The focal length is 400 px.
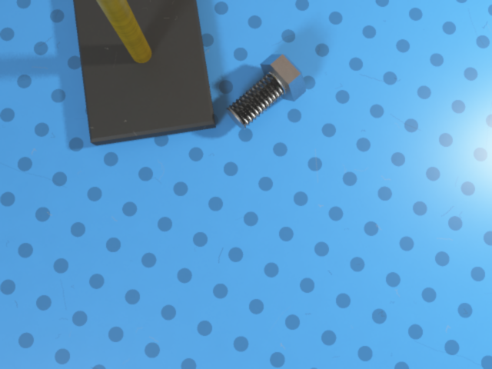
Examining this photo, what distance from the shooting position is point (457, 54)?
0.301 meters

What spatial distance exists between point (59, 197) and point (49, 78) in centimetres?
8.9

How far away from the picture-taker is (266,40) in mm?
300

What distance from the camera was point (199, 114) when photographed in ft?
0.911

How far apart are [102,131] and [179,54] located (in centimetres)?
7.6

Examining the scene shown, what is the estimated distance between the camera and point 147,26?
28.3 centimetres

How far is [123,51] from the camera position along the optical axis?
28.1cm

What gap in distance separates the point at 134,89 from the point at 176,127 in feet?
0.129

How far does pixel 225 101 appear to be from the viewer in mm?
294

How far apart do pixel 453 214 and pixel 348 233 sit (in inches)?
3.07

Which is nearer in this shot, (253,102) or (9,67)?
(253,102)

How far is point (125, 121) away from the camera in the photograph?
0.906 feet

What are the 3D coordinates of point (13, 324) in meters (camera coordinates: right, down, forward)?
(-0.160, 0.097, 0.275)

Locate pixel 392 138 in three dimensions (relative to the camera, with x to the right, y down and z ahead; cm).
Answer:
(10.8, -3.4, 29.4)

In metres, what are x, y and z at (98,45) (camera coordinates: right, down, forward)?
(-0.104, -0.098, 0.281)

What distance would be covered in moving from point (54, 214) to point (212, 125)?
0.128 meters

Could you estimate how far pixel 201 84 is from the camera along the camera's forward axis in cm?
28.0

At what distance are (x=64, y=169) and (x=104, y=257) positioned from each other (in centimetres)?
6.9

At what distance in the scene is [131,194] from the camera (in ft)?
0.938
